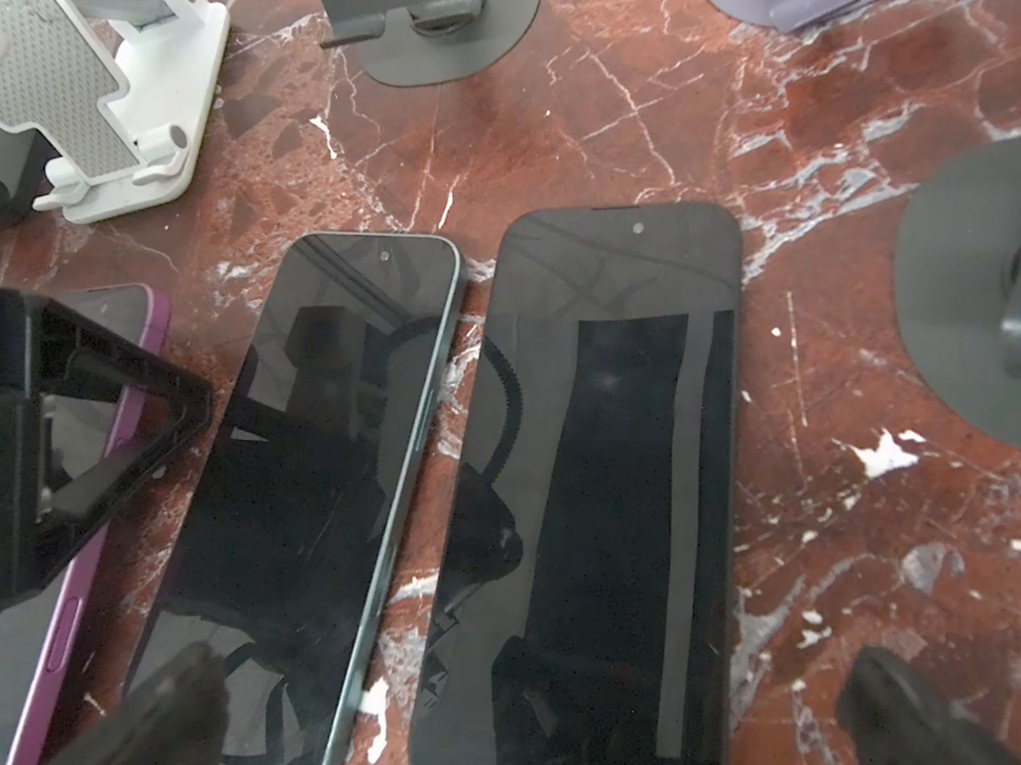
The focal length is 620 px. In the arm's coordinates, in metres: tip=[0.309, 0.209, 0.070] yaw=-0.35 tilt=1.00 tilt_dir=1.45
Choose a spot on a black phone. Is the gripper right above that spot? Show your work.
Black phone: pixel (603, 509)
Spot straight below the gripper: (600, 674)
Gap right in the image ~ 0.003 m
Gap up in the image ~ 0.034 m
Image right, in the arm's axes = (cos(yaw), sin(yaw)) = (cos(-0.35), sin(-0.35)) = (0.939, -0.343)
Image up, in the arm's axes = (-sin(yaw), cos(yaw)) = (0.343, 0.939)
Move = gap right * image right + gap up * image up = 0.003 * (0.939, -0.343) + 0.034 * (0.343, 0.939) = (0.014, 0.031) m
Goal = tip + move = (0.309, 0.209) + (0.014, 0.031) = (0.323, 0.240) m
Distance to move = sqrt(0.014**2 + 0.031**2) = 0.034 m
Lined up (within 0.02 m)? 0.034 >= 0.02, so no
